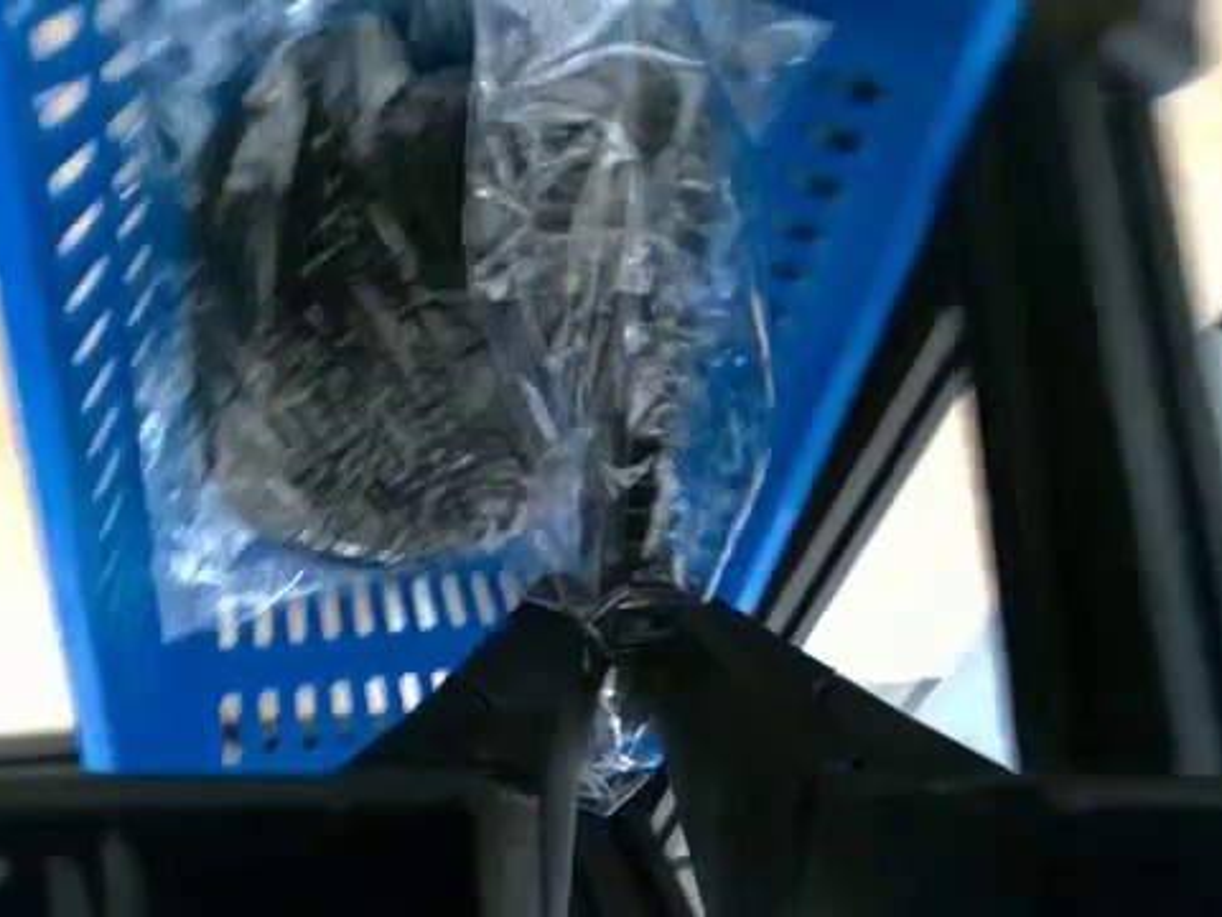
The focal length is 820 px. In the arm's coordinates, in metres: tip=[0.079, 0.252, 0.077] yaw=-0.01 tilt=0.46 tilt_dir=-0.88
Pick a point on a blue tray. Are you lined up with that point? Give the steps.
Blue tray: at (47, 383)
Where the gripper would land: (470, 319)
Gap right in the picture ≈ -0.060 m
Gap up in the picture ≈ 0.034 m, after correcting for the viewing angle (in raw pixels, the point is below the landing spot)
Picture right, in the arm's axes = (cos(yaw), sin(yaw)) = (cos(-0.01), sin(-0.01)) = (1.000, -0.010)
Picture up, in the arm's axes = (-sin(yaw), cos(yaw)) = (0.010, 1.000)
Move = gap right × picture right + gap up × picture up = -0.060 × (1.000, -0.010) + 0.034 × (0.010, 1.000) = (-0.060, 0.035) m
New position = tip + move = (0.079, 0.252) + (-0.060, 0.035) = (0.019, 0.287) m
Distance to move = √((-0.060)² + 0.035²) = 0.069 m
Lined up (within 0.02 m)? 0.069 ≥ 0.02, so no
